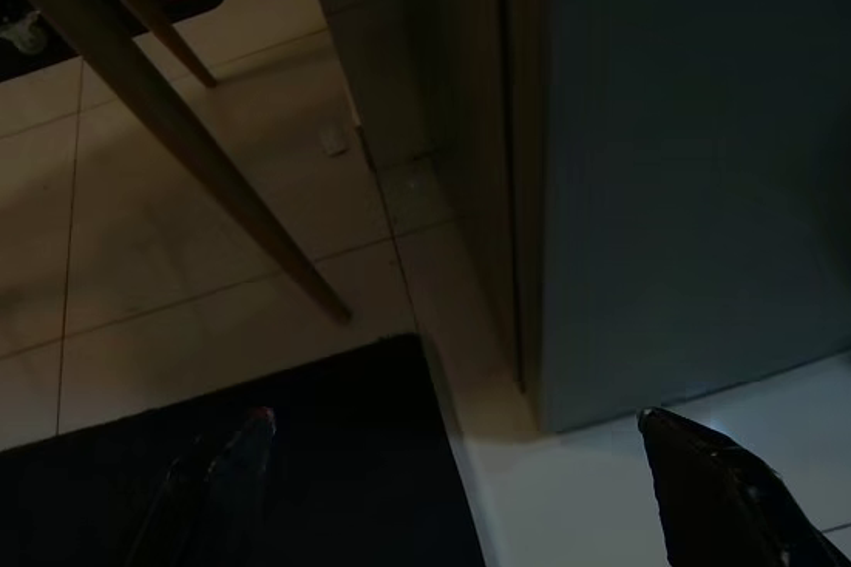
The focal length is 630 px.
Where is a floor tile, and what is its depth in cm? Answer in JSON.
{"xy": [254, 329], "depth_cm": 88.0}
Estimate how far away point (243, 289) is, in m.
0.907
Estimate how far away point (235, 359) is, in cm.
86.3
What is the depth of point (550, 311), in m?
0.462
